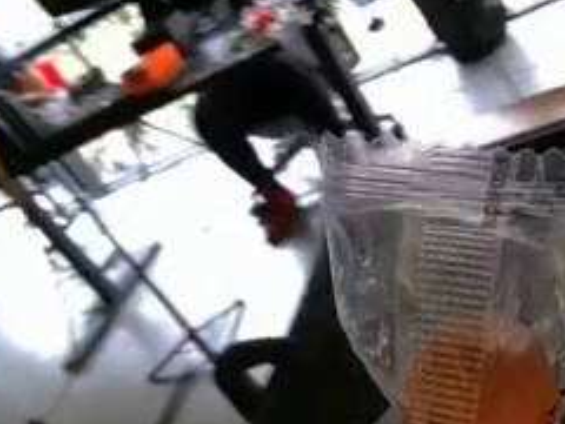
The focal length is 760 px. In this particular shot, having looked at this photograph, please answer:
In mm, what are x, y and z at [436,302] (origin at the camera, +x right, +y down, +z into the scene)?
(16, 9, 78)

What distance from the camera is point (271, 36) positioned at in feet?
6.264

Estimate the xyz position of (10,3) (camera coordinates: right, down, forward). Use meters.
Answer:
(-1.175, -0.897, 3.550)

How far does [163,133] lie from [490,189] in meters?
3.714

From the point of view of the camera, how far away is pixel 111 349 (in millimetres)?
2855

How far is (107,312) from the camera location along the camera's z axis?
121.70 inches

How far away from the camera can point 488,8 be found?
2.957 meters

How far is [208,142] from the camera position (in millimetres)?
2793

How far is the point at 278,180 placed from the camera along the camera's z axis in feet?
9.481

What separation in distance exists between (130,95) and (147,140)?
170.7cm

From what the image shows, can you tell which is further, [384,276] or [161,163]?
[161,163]

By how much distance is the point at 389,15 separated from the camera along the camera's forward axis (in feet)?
10.465

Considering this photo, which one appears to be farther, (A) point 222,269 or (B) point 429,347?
(A) point 222,269

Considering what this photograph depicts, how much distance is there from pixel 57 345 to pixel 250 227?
91.8cm

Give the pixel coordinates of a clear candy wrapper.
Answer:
(500,309)

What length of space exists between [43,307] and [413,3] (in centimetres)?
206.8

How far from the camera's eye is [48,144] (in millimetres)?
2228

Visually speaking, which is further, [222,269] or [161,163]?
[161,163]
